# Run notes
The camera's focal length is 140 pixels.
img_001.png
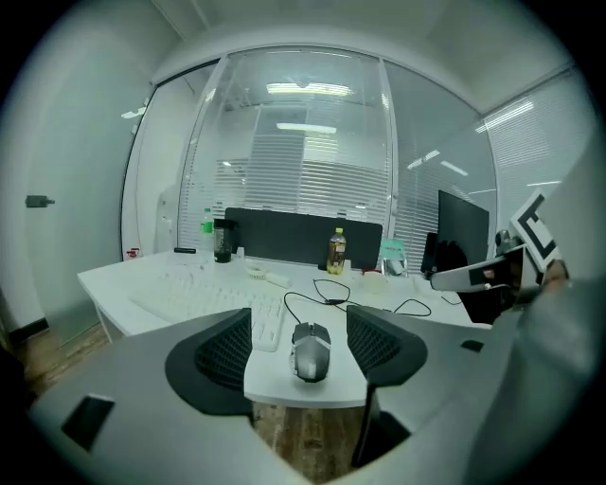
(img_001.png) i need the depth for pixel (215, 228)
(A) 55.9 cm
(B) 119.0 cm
(A)
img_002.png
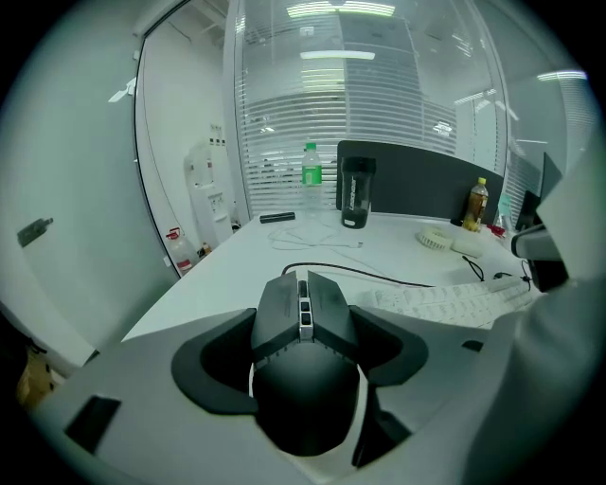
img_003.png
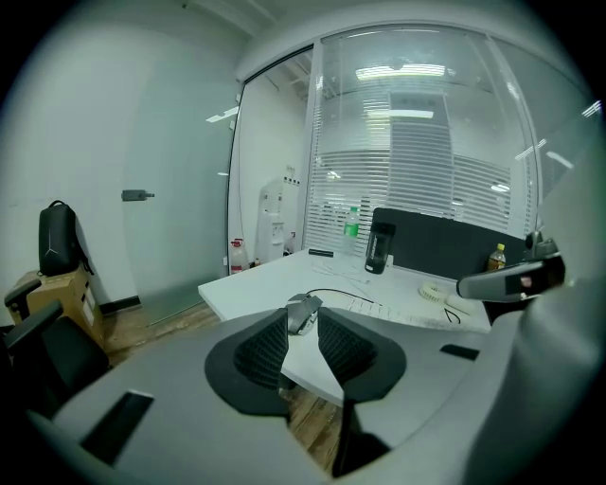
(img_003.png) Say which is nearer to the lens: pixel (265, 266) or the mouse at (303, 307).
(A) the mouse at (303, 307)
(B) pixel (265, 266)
(A)
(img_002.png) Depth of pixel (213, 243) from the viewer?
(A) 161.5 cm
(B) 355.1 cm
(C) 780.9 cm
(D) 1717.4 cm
(A)
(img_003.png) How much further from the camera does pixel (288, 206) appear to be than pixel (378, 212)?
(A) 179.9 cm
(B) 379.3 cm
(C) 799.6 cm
(A)
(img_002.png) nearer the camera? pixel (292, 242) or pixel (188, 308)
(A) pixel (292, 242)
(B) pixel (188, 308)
(B)
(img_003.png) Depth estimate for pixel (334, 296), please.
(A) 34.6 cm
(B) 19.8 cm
(A)
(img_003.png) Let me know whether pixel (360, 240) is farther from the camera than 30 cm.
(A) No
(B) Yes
(B)
